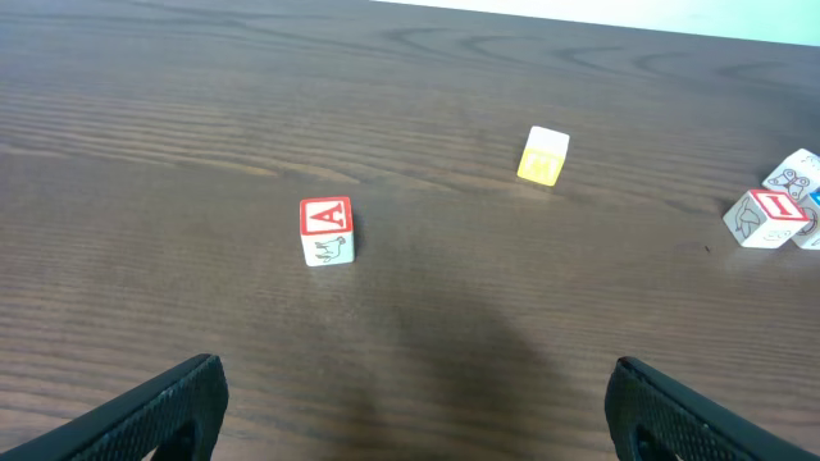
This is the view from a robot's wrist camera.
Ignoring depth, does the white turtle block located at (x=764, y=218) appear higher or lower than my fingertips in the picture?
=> Higher.
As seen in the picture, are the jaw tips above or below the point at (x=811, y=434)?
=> Above.
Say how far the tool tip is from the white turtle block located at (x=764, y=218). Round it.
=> 12 inches.
